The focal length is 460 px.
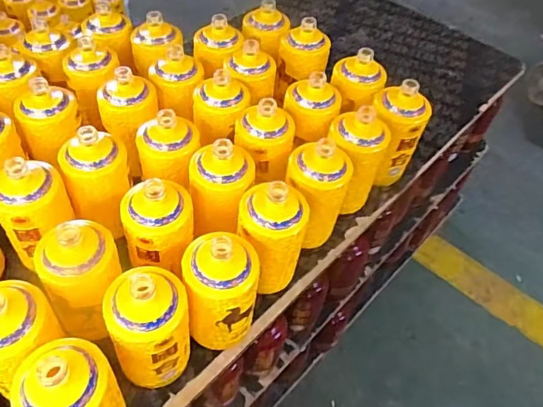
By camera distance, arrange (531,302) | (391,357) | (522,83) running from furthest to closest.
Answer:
1. (522,83)
2. (531,302)
3. (391,357)

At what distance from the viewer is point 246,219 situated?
56.1 cm

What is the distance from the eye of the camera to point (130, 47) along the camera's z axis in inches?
32.17

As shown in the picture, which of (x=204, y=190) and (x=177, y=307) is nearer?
(x=177, y=307)

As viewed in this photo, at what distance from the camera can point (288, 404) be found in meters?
1.09

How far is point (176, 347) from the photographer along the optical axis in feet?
1.64

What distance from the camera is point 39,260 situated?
1.621ft

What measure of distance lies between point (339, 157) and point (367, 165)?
0.08 meters

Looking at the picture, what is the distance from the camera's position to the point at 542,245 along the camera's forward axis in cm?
154.9

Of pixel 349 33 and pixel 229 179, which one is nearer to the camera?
pixel 229 179

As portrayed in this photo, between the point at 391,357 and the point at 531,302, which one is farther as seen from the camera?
the point at 531,302

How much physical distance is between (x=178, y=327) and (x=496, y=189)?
1.39 m

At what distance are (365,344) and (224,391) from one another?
60.4 cm

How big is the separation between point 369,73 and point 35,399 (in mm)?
652

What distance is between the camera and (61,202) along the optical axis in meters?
0.58

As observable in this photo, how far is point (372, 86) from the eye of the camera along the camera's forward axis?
77.3 centimetres

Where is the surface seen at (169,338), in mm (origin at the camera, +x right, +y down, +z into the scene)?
(-106, 140, 471)

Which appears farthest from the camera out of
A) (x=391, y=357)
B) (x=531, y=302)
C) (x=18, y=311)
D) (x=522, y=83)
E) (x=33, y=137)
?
(x=522, y=83)

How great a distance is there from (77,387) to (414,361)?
3.203 feet

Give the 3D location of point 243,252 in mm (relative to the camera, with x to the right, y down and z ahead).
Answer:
(-31, 54, 515)

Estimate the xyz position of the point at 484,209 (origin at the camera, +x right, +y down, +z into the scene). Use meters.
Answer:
(0.681, 0.019, 1.534)

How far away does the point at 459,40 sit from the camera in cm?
116.7

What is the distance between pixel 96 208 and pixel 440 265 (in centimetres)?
109.6
